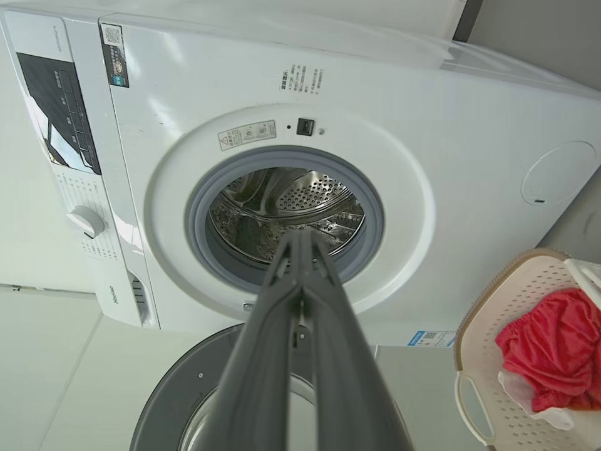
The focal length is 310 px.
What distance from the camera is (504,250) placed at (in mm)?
565

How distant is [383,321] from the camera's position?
69.5cm

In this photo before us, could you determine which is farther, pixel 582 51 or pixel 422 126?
pixel 582 51

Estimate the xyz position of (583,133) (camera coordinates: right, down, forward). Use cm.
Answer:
(40.1, -13.1, 42.7)

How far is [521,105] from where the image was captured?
15.67 inches

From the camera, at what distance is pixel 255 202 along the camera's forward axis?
3.167 ft

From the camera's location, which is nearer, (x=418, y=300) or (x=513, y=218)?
(x=513, y=218)

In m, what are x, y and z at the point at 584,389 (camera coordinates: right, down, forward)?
(0.401, 0.232, 0.423)

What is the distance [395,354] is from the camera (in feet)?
3.815

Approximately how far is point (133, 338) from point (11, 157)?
799 millimetres

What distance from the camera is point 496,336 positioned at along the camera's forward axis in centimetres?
56.7

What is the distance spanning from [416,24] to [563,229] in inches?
25.77

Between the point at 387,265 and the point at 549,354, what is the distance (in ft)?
0.908

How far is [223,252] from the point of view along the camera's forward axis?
0.620m

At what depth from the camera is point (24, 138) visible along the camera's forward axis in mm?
976

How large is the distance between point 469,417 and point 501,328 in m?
0.165

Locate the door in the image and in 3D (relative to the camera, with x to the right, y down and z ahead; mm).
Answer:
(174,400), at (-232, 322, 562)

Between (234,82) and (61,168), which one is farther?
(61,168)
